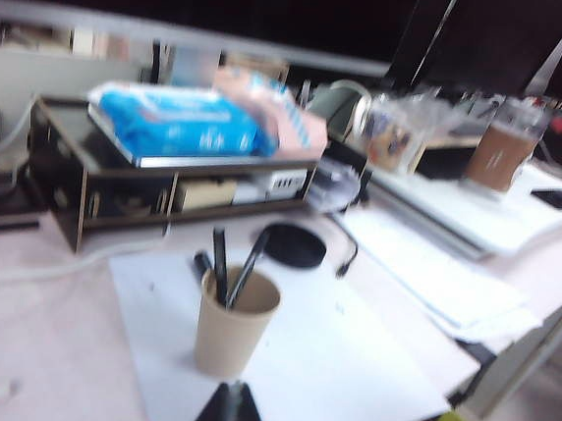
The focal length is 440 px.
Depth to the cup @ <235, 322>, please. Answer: Approx. 37.6 cm
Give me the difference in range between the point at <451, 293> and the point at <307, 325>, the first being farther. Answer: Approx. 15.7 cm
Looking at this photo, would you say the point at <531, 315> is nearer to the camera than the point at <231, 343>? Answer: No
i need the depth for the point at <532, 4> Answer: Approx. 102.7 cm
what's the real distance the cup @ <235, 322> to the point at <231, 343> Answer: Approx. 3.0 cm
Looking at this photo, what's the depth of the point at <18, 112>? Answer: Approx. 61.0 cm
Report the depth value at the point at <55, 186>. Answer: Approx. 54.2 cm
